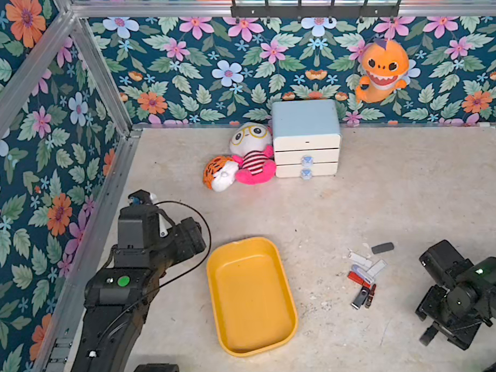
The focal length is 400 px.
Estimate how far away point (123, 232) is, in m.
0.575
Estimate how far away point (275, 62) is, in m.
1.098
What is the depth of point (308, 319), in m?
0.863
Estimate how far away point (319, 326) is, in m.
0.854
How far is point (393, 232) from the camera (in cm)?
100.2
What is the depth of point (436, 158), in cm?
115.8
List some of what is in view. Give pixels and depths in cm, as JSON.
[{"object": "lilac white usb drive", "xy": [379, 265], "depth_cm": 93.4}, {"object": "white usb flash drive", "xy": [355, 259], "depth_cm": 94.7}, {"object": "red usb flash drive", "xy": [355, 276], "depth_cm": 92.1}, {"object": "yellow plastic storage tray", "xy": [254, 311], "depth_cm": 88.0}, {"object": "orange tiger plush toy", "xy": [220, 173], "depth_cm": 103.5}, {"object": "black silver swivel usb drive", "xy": [364, 297], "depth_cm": 88.5}]
